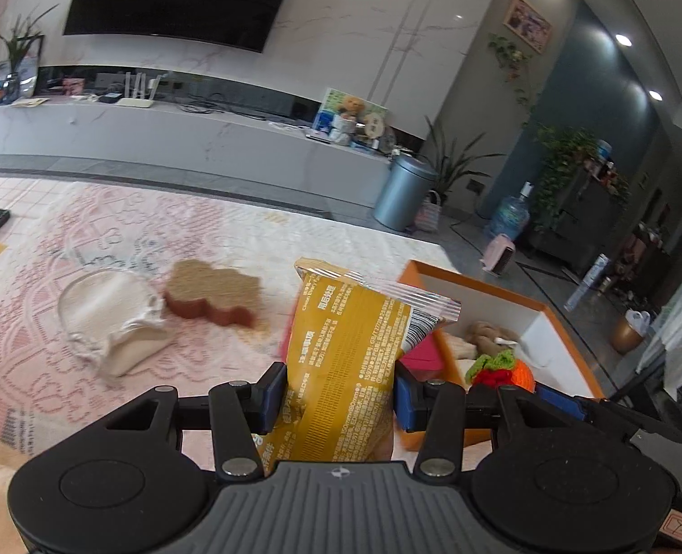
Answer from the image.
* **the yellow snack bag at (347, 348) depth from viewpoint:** 12.6cm
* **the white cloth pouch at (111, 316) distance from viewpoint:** 30.3cm
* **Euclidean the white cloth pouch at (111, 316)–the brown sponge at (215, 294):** 12.5cm
